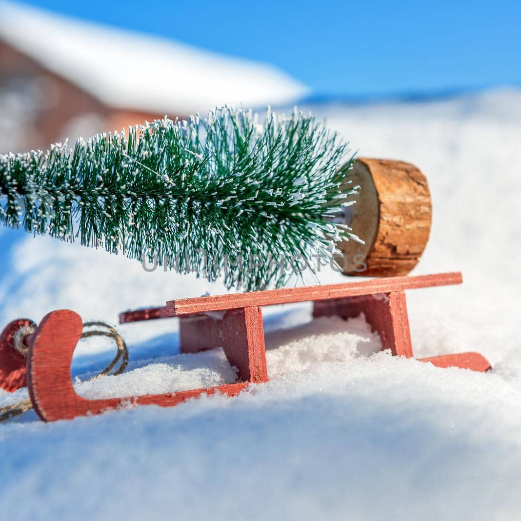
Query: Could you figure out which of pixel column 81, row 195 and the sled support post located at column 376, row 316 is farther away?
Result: the sled support post located at column 376, row 316
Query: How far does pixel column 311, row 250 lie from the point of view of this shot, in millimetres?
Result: 183 millimetres
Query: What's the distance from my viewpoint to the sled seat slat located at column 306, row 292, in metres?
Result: 0.170 metres
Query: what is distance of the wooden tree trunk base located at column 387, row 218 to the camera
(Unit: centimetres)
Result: 18.6 centimetres
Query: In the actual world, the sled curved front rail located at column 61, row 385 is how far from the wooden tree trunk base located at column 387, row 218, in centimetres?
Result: 8.5 centimetres
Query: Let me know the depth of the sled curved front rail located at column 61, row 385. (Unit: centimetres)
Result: 14.8 centimetres
